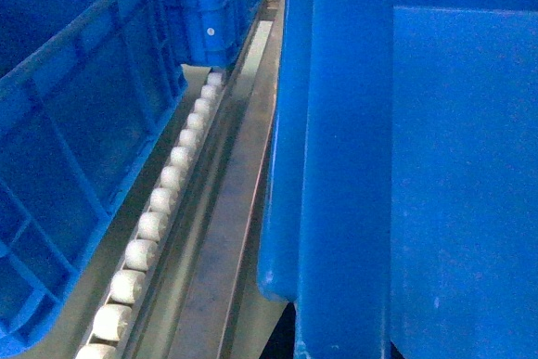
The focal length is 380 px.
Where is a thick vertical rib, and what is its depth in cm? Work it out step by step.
Position in the image: (342, 231)
Edge pixels: (300, 220), (389, 221)
Apparent size = sqrt((389 - 300)^2 + (221 - 220)^2) = 89 px
True size ≈ 1.5 cm
Depth = focal length * true size / apparent size = 380 * 1.5 / 89 = 6.4 cm
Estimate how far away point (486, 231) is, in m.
0.221
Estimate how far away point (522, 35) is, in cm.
24.7
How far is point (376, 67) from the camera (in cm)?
6.8
